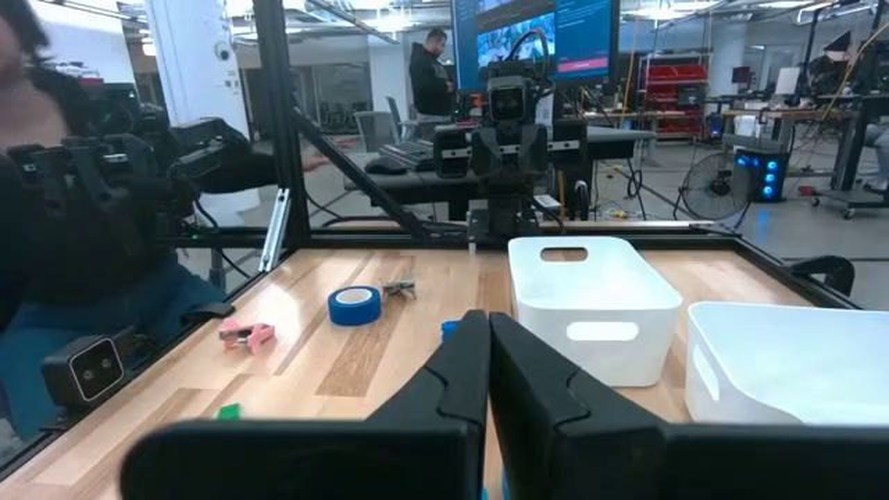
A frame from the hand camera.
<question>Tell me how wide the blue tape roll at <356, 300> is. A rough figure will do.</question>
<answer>Approximately 0.06 m</answer>
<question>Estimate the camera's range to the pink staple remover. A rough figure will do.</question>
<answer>Approximately 0.48 m</answer>
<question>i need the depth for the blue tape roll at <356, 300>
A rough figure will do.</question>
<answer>Approximately 0.53 m</answer>
